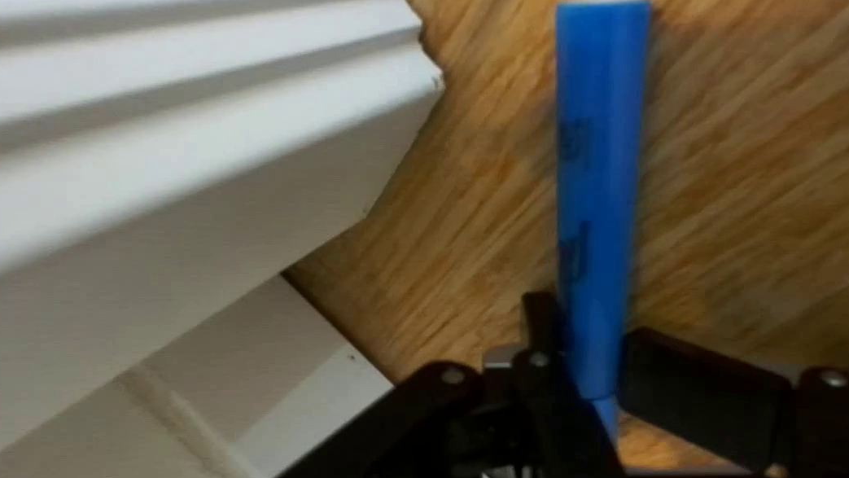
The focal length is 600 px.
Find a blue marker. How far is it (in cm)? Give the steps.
Location: (598, 176)
Edge pixels: (556, 215), (634, 221)
Size in pixels = sqrt((634 - 556)^2 + (221 - 215)^2) = 78 px
Actual size ≈ 1.8 cm
Distance from the camera = focal length * actual size / size in pixels = 600 * 1.8 / 78 = 13.8 cm
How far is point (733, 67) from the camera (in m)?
0.121
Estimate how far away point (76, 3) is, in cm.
7.9
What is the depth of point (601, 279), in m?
0.143
